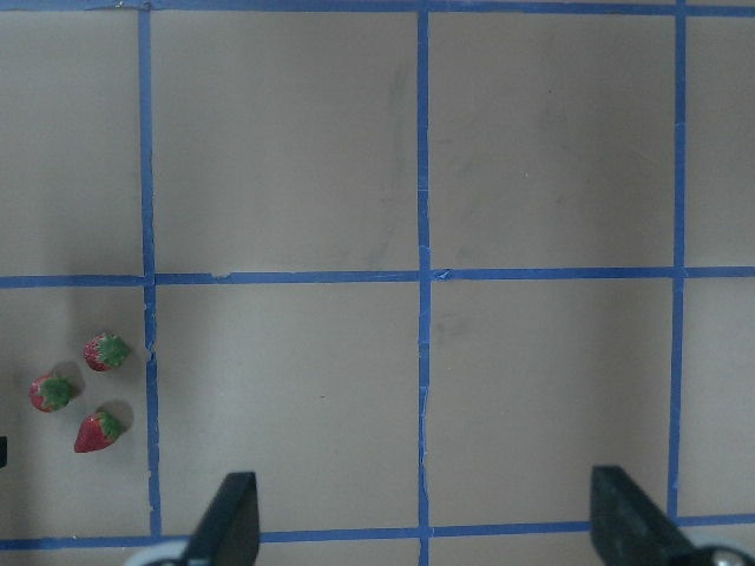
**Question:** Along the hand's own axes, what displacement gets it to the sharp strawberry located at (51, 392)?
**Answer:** Left by 29.0 centimetres, down by 6.3 centimetres, forward by 28.9 centimetres

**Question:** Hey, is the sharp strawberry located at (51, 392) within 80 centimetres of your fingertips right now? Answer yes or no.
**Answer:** Yes

